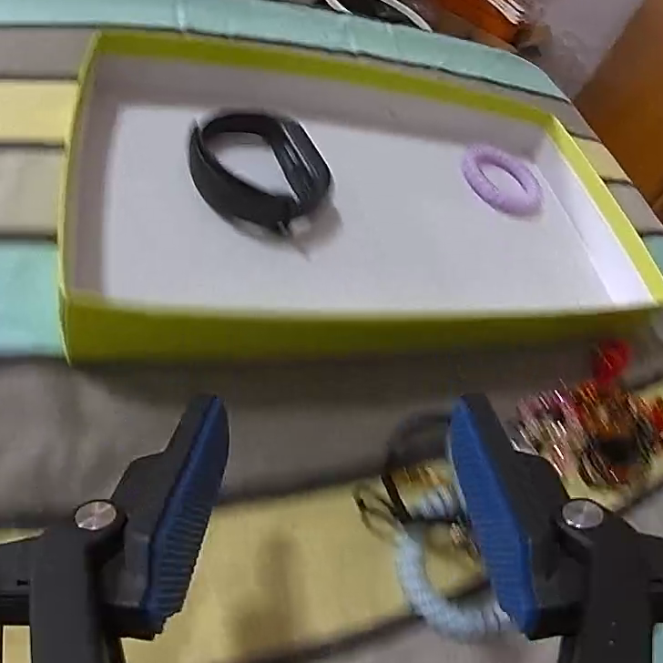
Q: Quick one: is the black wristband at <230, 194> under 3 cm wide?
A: no
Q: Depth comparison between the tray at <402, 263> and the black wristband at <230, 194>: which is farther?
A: tray
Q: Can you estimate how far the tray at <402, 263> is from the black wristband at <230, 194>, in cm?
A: 8.2
